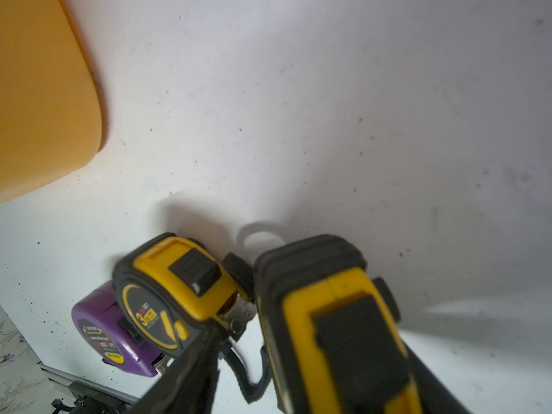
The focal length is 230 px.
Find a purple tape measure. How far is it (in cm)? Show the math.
Pixel: (102, 324)
Endpoints: (86, 296), (147, 376)
Size in pixels = sqrt((147 - 86)^2 + (376 - 296)^2) = 101 px
Actual size ≈ 6.8 cm
Distance = focal length * actual size / size in pixels = 230 * 6.8 / 101 = 15.5 cm
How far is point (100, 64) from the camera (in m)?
0.115
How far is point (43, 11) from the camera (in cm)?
9.9
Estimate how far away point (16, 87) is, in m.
0.090
